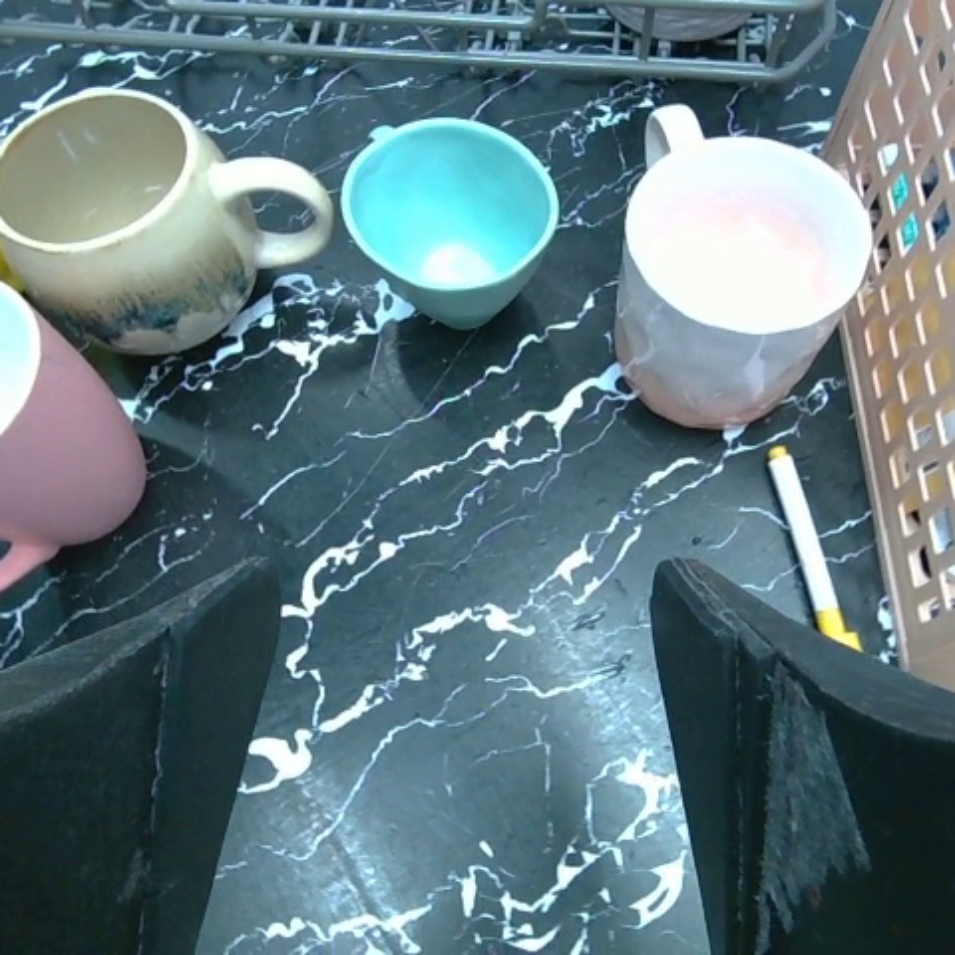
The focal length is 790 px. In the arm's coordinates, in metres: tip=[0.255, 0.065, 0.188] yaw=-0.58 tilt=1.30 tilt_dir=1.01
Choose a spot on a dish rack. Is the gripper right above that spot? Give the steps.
Dish rack: at (482, 34)
Spot straight below the gripper: (502, 709)
Error right in the image: about -0.010 m
Error up in the image: about 0.373 m
Image right, in the arm's axes = (cos(yaw), sin(yaw)) = (cos(-0.58), sin(-0.58)) = (0.836, -0.548)
Image up, in the arm's axes = (-sin(yaw), cos(yaw)) = (0.548, 0.836)
Move = error right * image right + error up * image up = -0.010 * (0.836, -0.548) + 0.373 * (0.548, 0.836) = (0.196, 0.317) m
Target = tip + move = (0.255, 0.065) + (0.196, 0.317) = (0.451, 0.382) m
Length of the move = sqrt(0.196^2 + 0.317^2) = 0.373 m
Lined up (within 0.02 m)? 0.373 >= 0.02, so no
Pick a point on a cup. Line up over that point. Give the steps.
Cup: at (4, 442)
Spot straight below the gripper: (502, 709)
Error right in the image: about -0.158 m
Error up in the image: about 0.071 m
Image right, in the arm's axes = (cos(yaw), sin(yaw)) = (cos(-0.58), sin(-0.58)) = (0.836, -0.548)
Image up, in the arm's axes = (-sin(yaw), cos(yaw)) = (0.548, 0.836)
Move = error right * image right + error up * image up = -0.158 * (0.836, -0.548) + 0.071 * (0.548, 0.836) = (-0.093, 0.146) m
Target = tip + move = (0.255, 0.065) + (-0.093, 0.146) = (0.162, 0.211) m
Length of the move = sqrt((-0.093)^2 + 0.146^2) = 0.173 m
Lined up before the move (within 0.02 m)? 0.173 >= 0.02, so no
